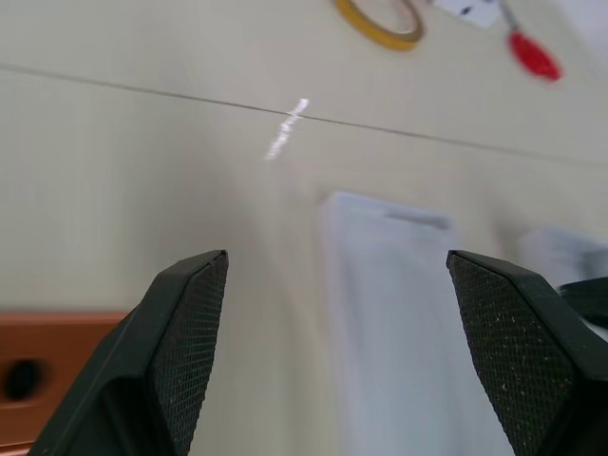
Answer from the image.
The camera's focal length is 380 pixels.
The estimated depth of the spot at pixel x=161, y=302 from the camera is 6.8 centimeters.
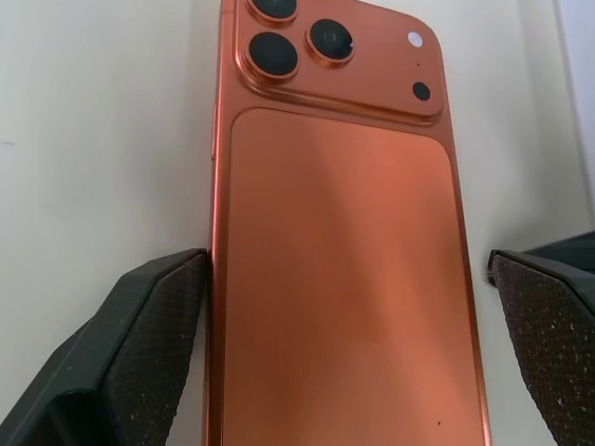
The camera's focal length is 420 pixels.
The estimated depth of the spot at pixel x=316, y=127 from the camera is 10.7 centimeters.
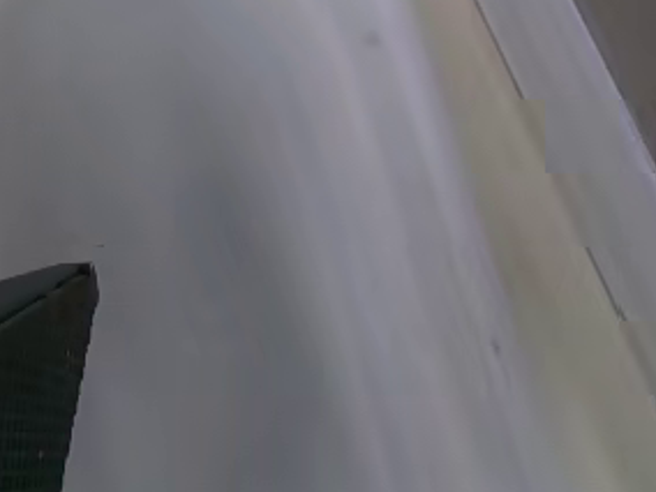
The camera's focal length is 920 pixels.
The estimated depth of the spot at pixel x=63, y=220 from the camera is 13.6 centimeters.
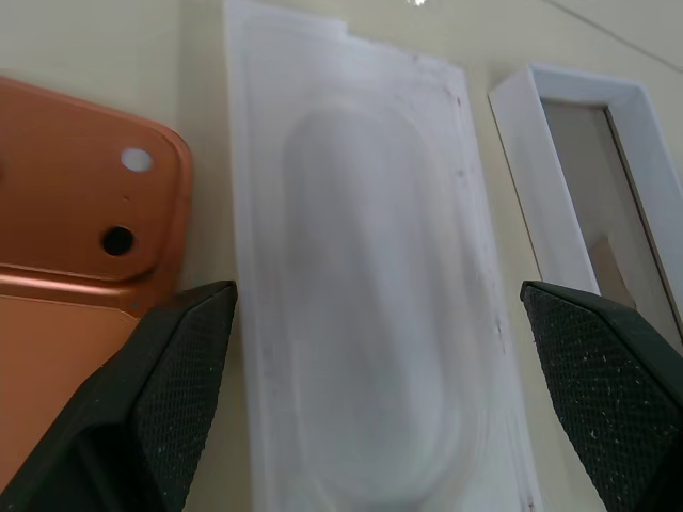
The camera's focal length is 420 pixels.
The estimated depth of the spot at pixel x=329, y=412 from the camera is 11.0 centimeters.
